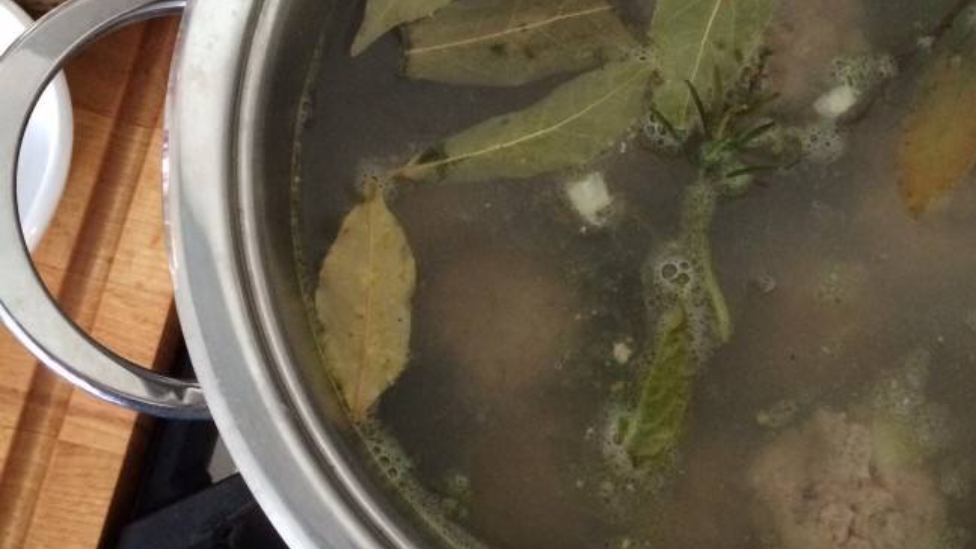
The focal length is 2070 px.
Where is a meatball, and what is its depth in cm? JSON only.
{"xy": [850, 522], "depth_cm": 48.1}
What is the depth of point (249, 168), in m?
0.456
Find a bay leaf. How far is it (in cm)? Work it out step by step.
Position in the image: (543, 128)
Endpoints: (395, 175), (646, 89)
Size in the image = √((646 - 395)² + (175 - 89)²) = 265 px
Actual size ≈ 6.4 cm
Distance from the camera = focal length · actual size / size in the image = 2070 · 6.4 / 265 = 50.0 cm
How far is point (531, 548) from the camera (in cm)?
47.8
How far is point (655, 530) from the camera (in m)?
0.482
